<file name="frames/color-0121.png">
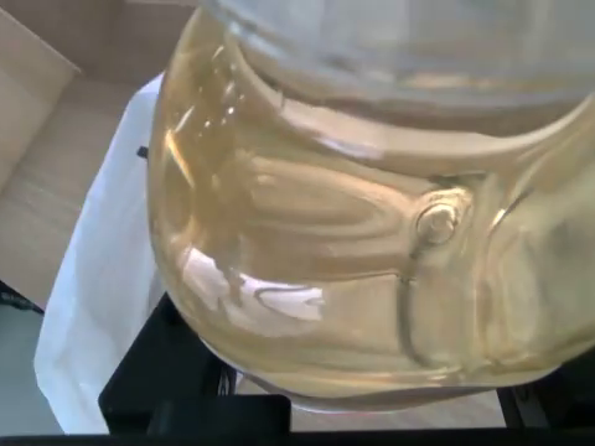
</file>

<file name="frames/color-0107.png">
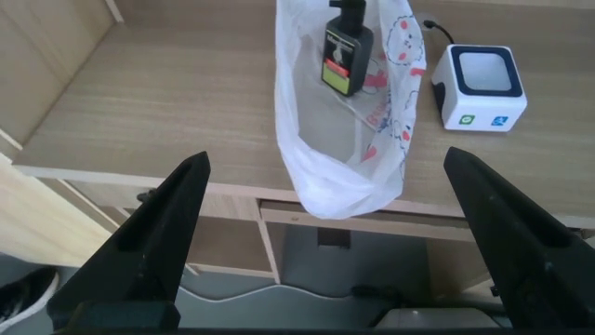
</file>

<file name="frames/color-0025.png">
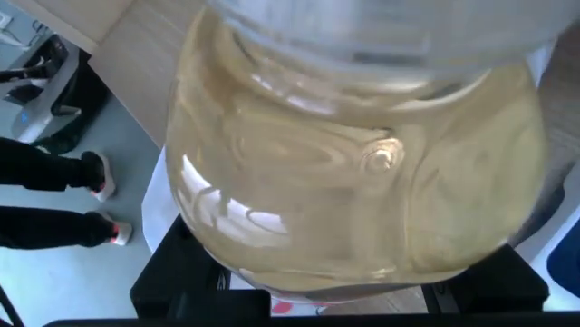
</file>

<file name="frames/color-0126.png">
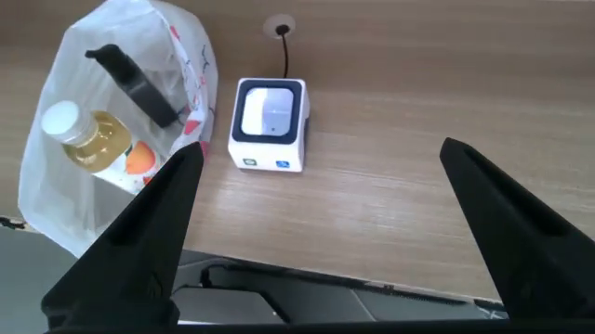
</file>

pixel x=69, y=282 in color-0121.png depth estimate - 14.2 inches
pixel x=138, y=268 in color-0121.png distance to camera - 16.6 inches
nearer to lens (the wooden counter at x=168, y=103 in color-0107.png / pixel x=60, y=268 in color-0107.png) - the wooden counter at x=168, y=103 in color-0107.png
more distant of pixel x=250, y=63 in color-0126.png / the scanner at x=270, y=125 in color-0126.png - pixel x=250, y=63 in color-0126.png
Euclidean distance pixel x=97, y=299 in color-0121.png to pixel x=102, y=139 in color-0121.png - 12.0 inches
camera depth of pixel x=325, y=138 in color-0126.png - 17.3 inches
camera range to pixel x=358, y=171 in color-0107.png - 14.4 inches
